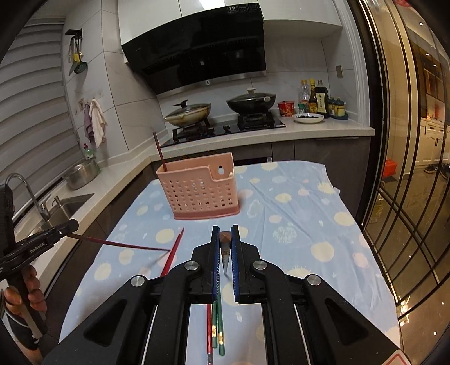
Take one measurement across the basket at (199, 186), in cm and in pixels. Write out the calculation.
True span ~ 15.9 cm
Edge pixels: (193, 158), (202, 218)
Span in the image = sqrt((202 - 193)**2 + (218 - 158)**2) = 61 px
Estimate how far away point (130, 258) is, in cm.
35.8
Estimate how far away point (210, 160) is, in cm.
43.3
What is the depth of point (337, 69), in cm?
84.2
